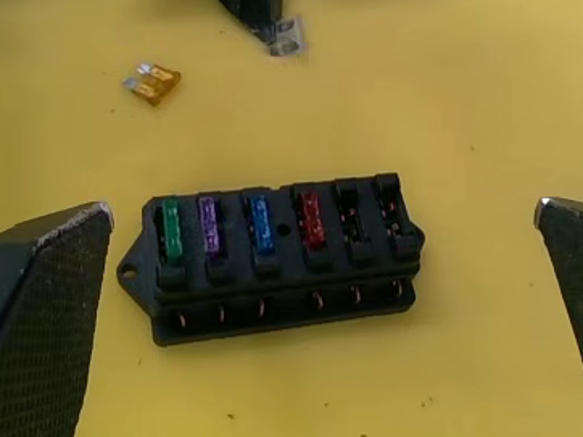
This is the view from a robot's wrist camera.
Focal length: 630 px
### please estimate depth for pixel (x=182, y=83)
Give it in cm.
Seen from the camera, pixel (x=182, y=83) lies at a depth of 26 cm.

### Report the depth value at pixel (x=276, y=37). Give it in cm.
Pixel (x=276, y=37) appears at a camera distance of 27 cm.

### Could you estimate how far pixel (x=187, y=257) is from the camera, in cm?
Pixel (x=187, y=257) sits 20 cm from the camera.

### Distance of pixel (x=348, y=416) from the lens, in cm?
The distance from the camera to pixel (x=348, y=416) is 21 cm.

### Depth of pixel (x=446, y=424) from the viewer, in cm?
The z-distance from the camera to pixel (x=446, y=424) is 21 cm.

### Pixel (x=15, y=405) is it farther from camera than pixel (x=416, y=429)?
no

